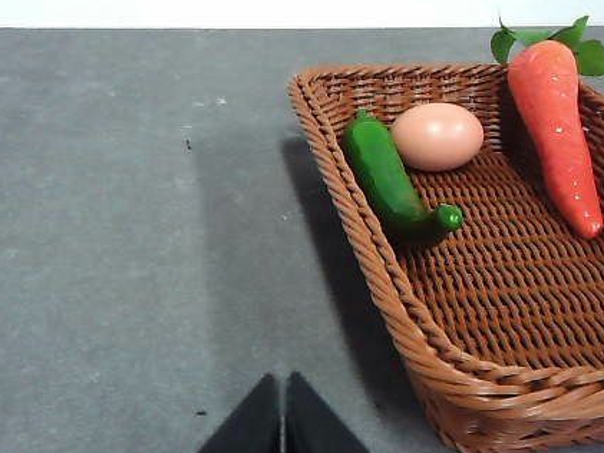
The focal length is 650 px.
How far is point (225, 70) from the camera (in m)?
0.619
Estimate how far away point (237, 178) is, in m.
0.443
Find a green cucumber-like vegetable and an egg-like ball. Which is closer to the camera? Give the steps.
Green cucumber-like vegetable: at (390, 181), depth ~ 36.1 cm
Egg-like ball: at (438, 134), depth ~ 41.1 cm
Comparison: 36.1 < 41.1
Closer to the camera: green cucumber-like vegetable
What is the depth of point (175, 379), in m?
0.289
